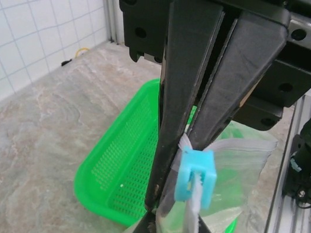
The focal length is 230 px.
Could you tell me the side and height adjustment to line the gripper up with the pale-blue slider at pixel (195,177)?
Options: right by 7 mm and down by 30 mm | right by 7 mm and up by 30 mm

right by 7 mm and up by 30 mm

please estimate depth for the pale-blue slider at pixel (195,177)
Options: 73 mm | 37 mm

73 mm

